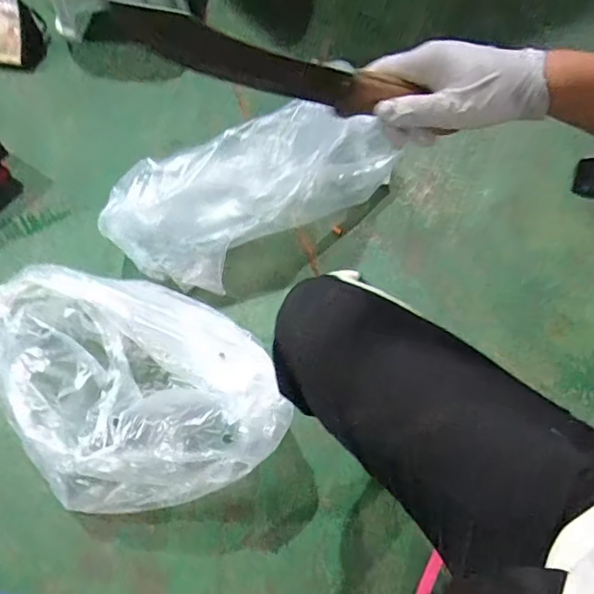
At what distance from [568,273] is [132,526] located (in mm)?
1000

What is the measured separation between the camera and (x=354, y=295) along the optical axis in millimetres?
501

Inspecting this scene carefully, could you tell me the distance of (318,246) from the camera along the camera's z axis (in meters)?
1.091

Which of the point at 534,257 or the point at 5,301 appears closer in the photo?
the point at 5,301

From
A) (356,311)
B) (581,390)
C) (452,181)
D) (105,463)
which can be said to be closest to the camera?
(356,311)

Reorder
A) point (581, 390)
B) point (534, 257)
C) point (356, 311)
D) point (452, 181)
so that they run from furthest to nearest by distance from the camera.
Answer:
point (452, 181), point (534, 257), point (581, 390), point (356, 311)

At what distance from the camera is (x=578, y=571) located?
1.108ft

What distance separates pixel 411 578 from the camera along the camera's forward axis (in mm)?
784

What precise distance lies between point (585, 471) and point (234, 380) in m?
0.510

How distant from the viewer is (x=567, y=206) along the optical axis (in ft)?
3.449

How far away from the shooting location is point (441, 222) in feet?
3.754

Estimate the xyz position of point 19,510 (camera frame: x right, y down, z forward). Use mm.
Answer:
(-508, 390, 857)

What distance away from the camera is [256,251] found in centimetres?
112.1

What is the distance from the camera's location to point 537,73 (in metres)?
0.343

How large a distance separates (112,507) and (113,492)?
0.035m

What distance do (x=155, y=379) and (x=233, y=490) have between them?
0.270m

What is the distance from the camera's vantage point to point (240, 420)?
697 millimetres

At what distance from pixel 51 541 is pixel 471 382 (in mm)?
790

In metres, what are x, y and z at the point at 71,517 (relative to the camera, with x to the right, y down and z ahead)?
(-0.405, 0.396, 0.842)

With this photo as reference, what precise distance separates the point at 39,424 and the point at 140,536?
270 mm

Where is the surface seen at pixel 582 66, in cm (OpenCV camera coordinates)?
(20.3, -16.4, 34.8)

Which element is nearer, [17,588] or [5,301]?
[17,588]

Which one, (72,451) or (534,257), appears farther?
(534,257)
